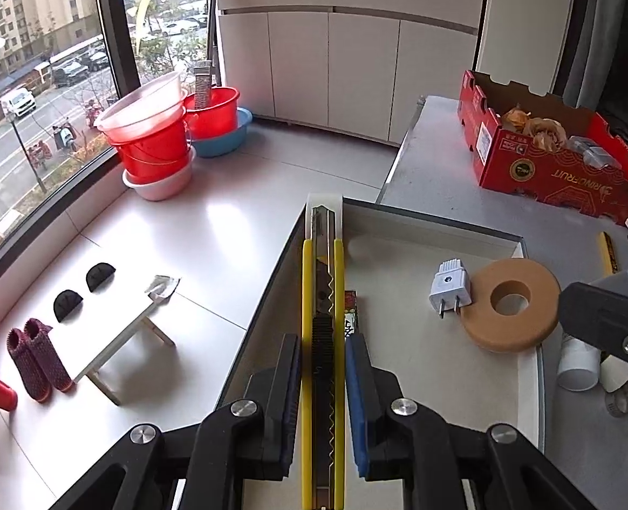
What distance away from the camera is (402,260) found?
288mm

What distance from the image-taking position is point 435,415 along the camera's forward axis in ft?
0.238

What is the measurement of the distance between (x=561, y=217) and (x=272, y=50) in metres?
1.353

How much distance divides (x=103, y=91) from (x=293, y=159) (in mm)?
911

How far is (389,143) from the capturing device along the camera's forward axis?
4.462 ft

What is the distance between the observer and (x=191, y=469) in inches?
2.18

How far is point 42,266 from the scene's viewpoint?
39.00 inches

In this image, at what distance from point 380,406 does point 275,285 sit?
168mm

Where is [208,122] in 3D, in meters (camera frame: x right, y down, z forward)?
(-0.452, -0.569, 1.290)

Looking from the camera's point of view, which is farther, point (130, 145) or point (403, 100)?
point (403, 100)

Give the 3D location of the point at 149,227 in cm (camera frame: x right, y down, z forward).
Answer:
(-61.2, -10.3, 112.8)

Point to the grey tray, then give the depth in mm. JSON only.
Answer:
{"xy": [438, 224], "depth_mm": 284}

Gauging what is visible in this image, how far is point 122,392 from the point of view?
71.4 cm

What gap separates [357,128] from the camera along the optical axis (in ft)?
4.499

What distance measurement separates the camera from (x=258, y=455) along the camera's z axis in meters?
0.066

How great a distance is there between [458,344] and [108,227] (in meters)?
1.316

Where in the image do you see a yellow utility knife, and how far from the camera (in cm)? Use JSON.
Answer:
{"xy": [323, 271], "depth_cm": 13.1}

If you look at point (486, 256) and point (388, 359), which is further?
point (486, 256)

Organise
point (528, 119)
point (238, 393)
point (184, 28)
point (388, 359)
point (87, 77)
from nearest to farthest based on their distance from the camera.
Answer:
point (238, 393), point (388, 359), point (528, 119), point (87, 77), point (184, 28)
